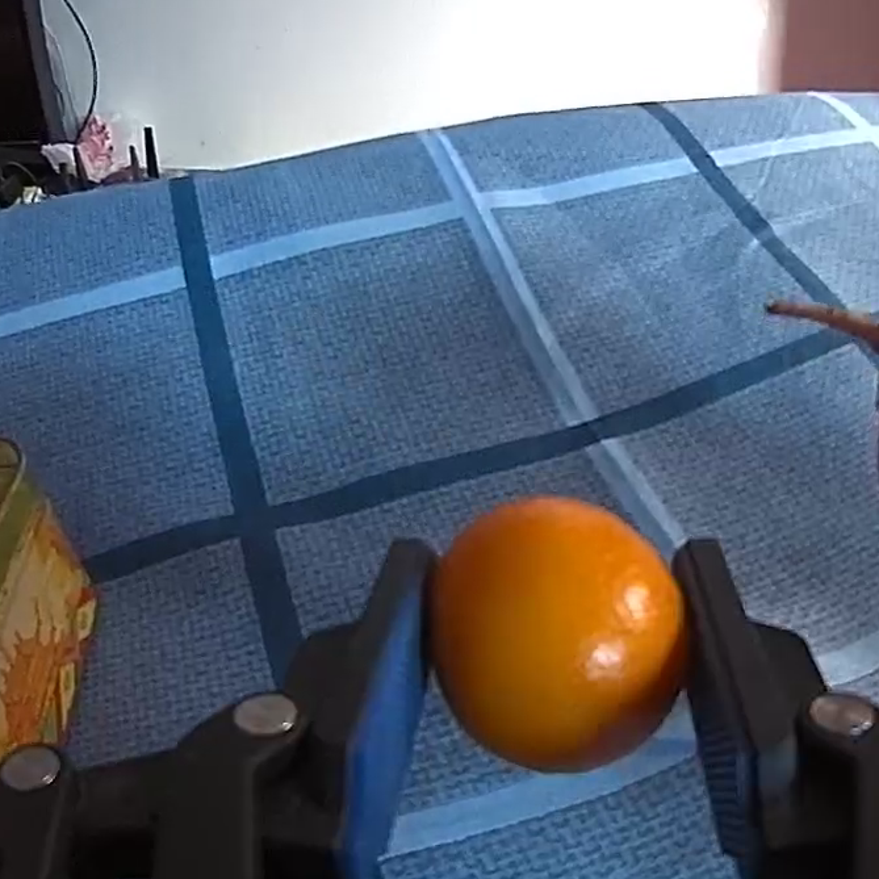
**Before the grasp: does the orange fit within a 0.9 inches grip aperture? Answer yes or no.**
no

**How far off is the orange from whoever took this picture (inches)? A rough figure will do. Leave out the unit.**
4

